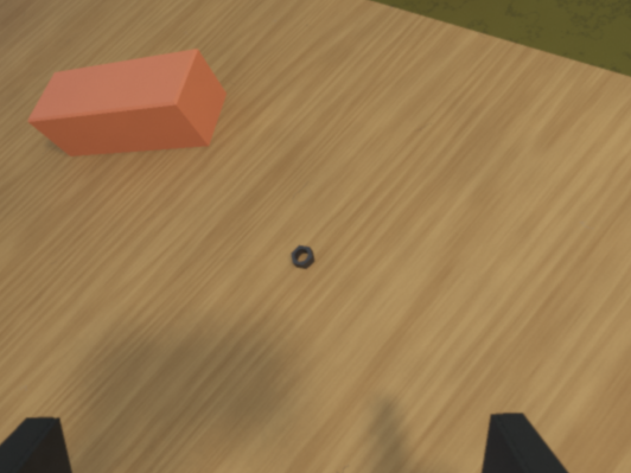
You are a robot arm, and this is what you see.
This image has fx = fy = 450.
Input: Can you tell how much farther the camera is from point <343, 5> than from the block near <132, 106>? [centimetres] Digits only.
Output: 4.4
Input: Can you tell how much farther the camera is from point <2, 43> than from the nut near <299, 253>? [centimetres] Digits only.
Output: 22.1
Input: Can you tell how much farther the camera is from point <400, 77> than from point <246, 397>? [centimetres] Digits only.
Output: 6.1
